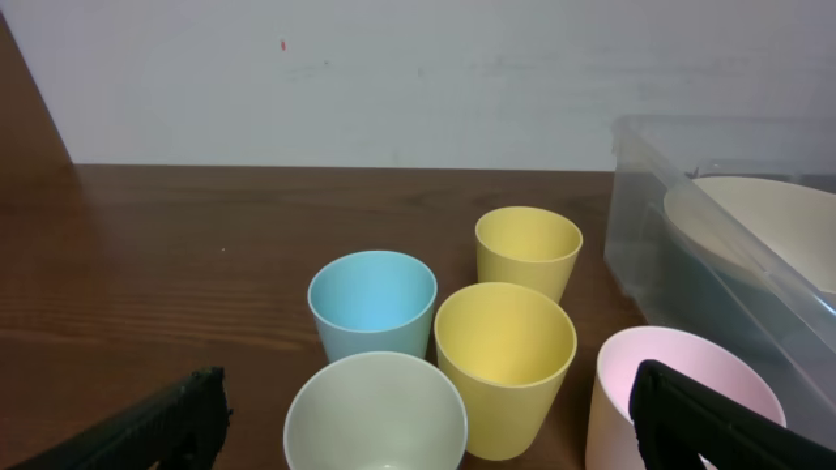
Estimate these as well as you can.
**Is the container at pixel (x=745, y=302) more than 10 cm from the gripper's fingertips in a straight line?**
Yep.

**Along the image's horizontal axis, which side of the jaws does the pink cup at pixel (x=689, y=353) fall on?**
Right.

